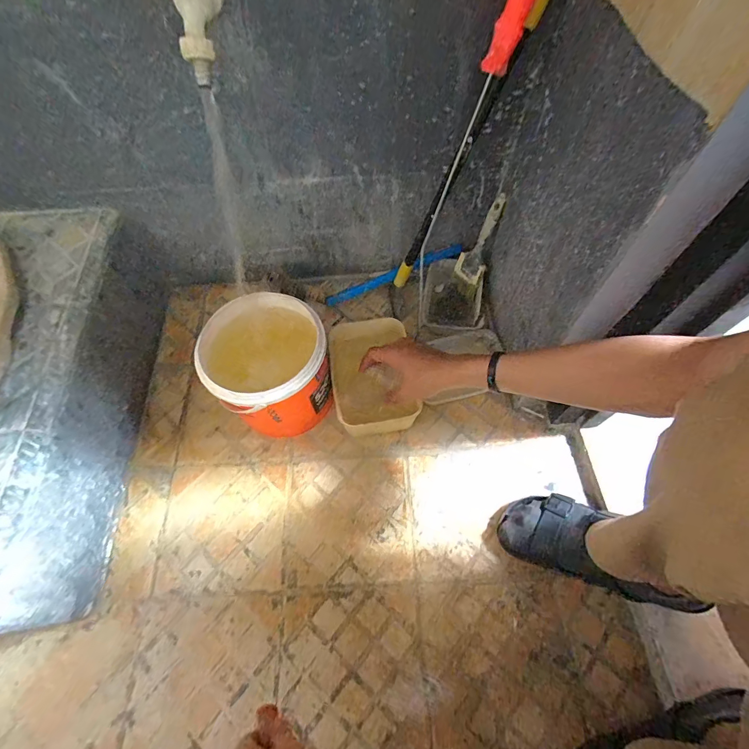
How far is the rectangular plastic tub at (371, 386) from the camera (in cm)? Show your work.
Endpoints: (375, 319), (375, 434)
Real size ≈ 20.0 cm
Apparent size = 434 − 319 = 115 px
Focal length ≈ 390 px
Distance from the camera = focal length × real size ÷ apparent size = 390 × 20.0 ÷ 115 = 67.8 cm
